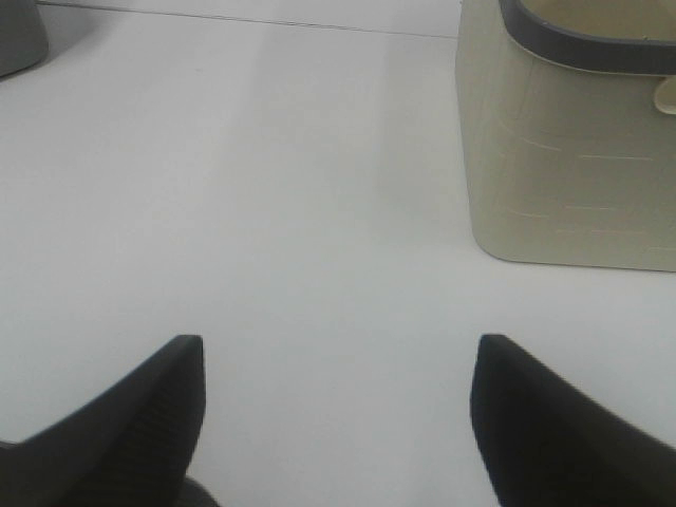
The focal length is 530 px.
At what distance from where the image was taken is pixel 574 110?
318 millimetres

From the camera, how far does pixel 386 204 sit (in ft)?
1.61

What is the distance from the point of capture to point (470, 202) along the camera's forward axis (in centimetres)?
47.7

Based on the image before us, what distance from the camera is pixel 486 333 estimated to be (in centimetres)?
40.3

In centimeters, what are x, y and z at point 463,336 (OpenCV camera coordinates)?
(9.5, 7.7, 40.1)

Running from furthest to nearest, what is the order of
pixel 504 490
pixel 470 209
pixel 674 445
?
1. pixel 470 209
2. pixel 674 445
3. pixel 504 490

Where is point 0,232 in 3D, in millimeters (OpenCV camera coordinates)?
(-291, -2, 460)

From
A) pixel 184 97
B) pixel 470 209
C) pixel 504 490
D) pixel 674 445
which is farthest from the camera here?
pixel 184 97

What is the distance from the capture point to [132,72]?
625 millimetres

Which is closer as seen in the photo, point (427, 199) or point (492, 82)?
point (492, 82)

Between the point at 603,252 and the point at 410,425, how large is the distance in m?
0.21

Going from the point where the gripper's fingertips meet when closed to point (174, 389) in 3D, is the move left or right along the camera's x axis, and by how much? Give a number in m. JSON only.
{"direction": "left", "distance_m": 0.031}

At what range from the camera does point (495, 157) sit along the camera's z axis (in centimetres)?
38.1

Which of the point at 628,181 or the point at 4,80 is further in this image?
the point at 4,80

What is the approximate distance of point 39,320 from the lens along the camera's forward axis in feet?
1.33

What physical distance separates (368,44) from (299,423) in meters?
0.49

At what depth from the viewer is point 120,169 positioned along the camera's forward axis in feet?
1.69

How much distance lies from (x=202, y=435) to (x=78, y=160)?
0.32m

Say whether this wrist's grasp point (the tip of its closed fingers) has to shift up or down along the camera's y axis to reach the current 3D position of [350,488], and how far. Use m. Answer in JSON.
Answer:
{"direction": "down", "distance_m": 0.126}

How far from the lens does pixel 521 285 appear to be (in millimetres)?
432

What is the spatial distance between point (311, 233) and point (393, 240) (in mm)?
73

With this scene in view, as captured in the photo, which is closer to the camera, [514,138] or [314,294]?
[514,138]

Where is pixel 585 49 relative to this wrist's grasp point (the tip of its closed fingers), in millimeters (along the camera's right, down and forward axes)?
(131, -130, 163)

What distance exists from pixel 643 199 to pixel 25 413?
0.45m

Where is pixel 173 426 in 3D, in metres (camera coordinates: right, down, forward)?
(-0.031, 0.036, 0.100)

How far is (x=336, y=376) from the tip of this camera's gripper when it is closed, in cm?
26.7

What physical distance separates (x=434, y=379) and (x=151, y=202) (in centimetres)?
29.6
